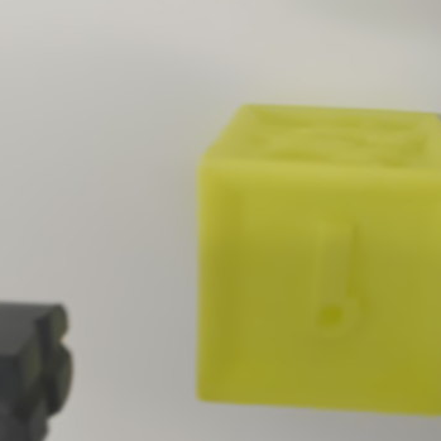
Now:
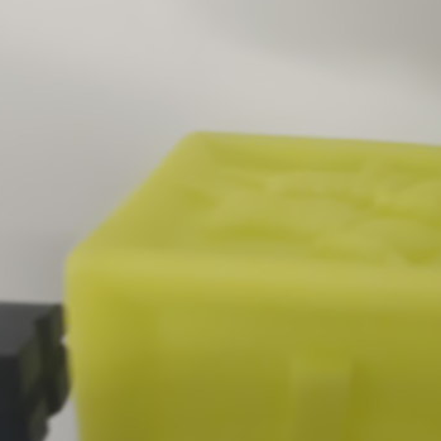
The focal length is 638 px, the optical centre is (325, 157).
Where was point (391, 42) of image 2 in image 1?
[378, 40]
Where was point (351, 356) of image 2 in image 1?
[354, 218]
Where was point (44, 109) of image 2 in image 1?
[145, 88]
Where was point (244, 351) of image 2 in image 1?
[293, 216]
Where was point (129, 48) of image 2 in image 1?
[203, 46]
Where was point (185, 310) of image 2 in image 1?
[260, 191]
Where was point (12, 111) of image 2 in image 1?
[123, 90]
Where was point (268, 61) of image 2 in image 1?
[296, 54]
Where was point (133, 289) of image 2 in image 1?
[232, 179]
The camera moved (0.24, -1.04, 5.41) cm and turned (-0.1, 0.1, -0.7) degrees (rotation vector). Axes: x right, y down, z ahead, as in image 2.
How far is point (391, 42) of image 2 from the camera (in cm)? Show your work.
Same point in image 1: (378, 40)
Lens distortion: small
Corrected for the turn = (378, 40) rotated by (0.1, -0.1, 0.7) degrees = (378, 40)
Parallax in x = 378 - 391 = -13 px
Pixels from centre = 378 - 325 = 53 px
Depth = (focal length × move right - pixels from centre × move ahead) / parallax = (638 × 0.24 - 53 × 5.41) / (-13) = (153.12 - 286.73) / (-13) = -133.61 / (-13) = 10.3 cm
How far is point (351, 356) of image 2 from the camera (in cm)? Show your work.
Same point in image 1: (354, 218)
Lens distortion: small
Corrected for the turn = (354, 218) rotated by (0.1, -0.1, 0.7) degrees = (352, 217)
Parallax in y = 217 - 356 = -139 px
Pixels from centre = 217 - 157 = 60 px
Depth = (focal length × move down - pixels from centre × move ahead) / parallax = (638 × (-1.04) - 60 × 5.41) / (-139) = (-663.52 - 324.6) / (-139) = -988.12 / (-139) = 7.1 cm
